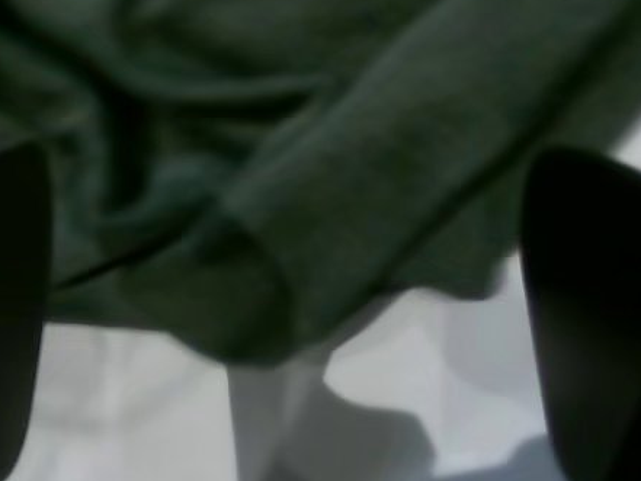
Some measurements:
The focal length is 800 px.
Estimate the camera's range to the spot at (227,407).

16.9 cm, roughly.

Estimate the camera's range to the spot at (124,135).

14.6 cm, roughly.

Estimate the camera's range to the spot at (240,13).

14.7 cm, roughly.

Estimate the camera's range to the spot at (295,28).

14.4 cm, roughly.

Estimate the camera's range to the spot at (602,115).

12.8 cm, roughly.

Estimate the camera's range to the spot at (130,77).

14.8 cm, roughly.

